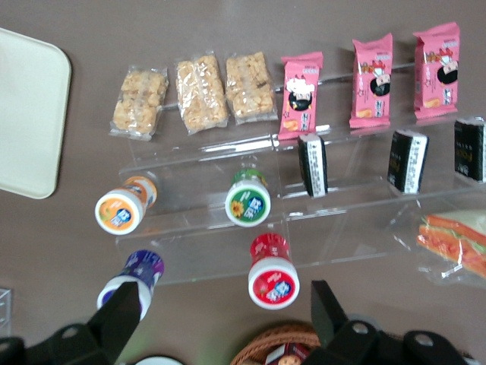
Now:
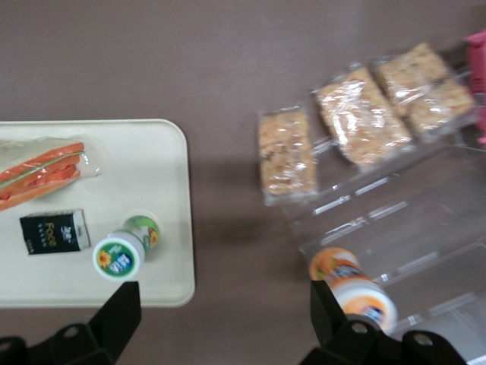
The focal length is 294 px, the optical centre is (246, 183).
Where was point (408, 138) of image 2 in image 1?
[223, 117]
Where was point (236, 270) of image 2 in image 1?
[91, 185]
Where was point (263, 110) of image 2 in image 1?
[137, 65]
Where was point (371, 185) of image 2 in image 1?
[207, 150]
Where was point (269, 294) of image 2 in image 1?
hidden
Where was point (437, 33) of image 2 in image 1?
[279, 49]
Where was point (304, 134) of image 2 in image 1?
[154, 91]
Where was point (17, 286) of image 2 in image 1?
out of view
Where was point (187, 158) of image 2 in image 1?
[69, 83]
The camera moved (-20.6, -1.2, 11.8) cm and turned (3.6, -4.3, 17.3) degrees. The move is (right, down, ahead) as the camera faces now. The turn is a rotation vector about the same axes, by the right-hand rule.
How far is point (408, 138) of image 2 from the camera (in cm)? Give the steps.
Match in image 1: (223, 117)
Lens distortion: small
With the camera's turn undone = (223, 117) rotated by (-3.6, 4.3, -17.3) degrees = (229, 143)
Parallax in x = 229 − 408 = -179 px
Pixels from centre = 229 − 246 = -17 px
Depth = (focal length × move right − pixels from centre × move ahead) ÷ parallax = (294 × (-20.6) − (-17) × 11.8) ÷ (-179) = (-6056.4 − (-200.6)) ÷ (-179) = -5855.8 ÷ (-179) = 32.7 cm
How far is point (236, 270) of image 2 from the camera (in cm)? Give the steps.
Match in image 1: (91, 185)
Lens distortion: small
With the camera's turn undone = (91, 185) rotated by (-3.6, 4.3, -17.3) degrees = (127, 244)
Parallax in x = 127 − 236 = -109 px
Pixels from centre = 127 − 246 = -119 px
Depth = (focal length × move right − pixels from centre × move ahead) ÷ parallax = (294 × (-20.6) − (-119) × 11.8) ÷ (-109) = (-6056.4 − (-1404.2)) ÷ (-109) = -4652.2 ÷ (-109) = 42.7 cm
